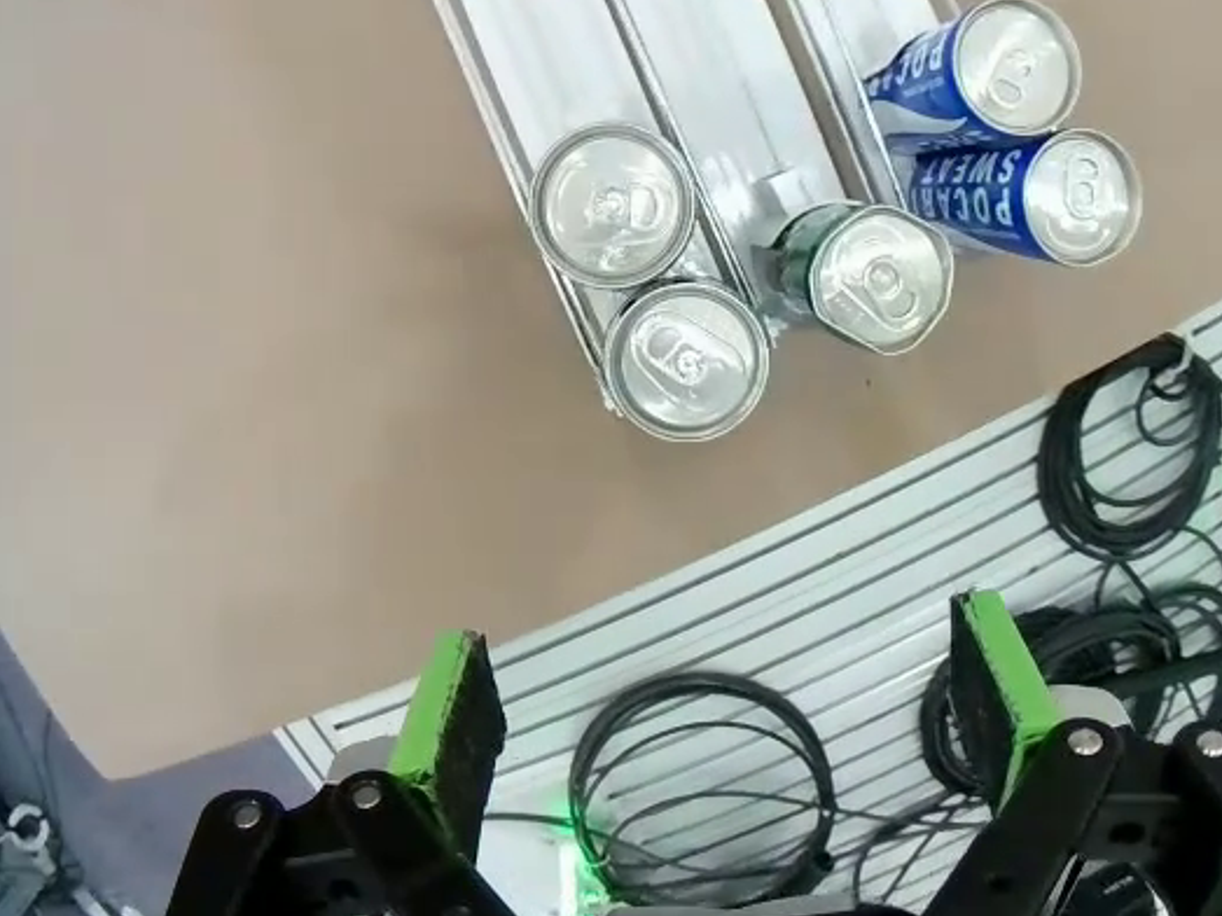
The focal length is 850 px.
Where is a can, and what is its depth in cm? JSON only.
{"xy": [611, 190], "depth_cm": 26.4}
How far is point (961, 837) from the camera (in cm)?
67.9
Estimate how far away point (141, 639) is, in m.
0.42
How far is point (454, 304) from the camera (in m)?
0.41
